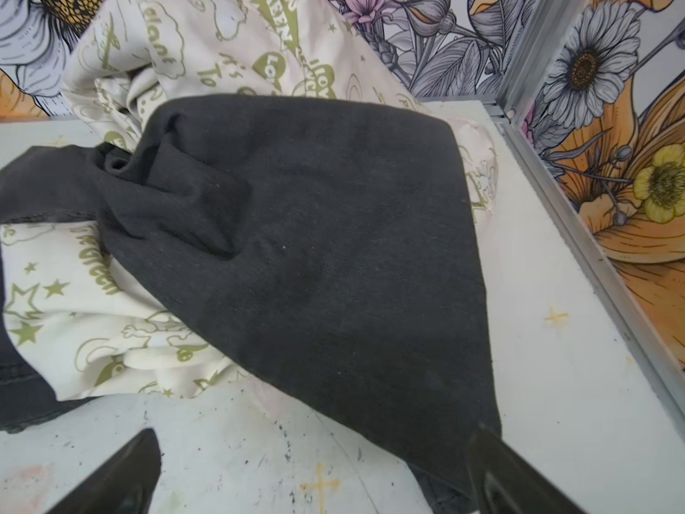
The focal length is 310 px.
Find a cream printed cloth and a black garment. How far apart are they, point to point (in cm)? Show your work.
Cream printed cloth: pixel (89, 327), depth ≈ 16.7 cm
Black garment: pixel (286, 217), depth ≈ 20.6 cm
Gap across the image ≈ 11.9 cm
Depth gap = 20.6 - 16.7 = 3.9 cm
Straight-line distance = √(gap across the image² + depth gap²) = √(11.9² + 3.9²) = 12.5 cm
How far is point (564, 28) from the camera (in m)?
0.385
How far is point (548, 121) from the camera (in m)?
0.428
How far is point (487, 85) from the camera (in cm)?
47.1
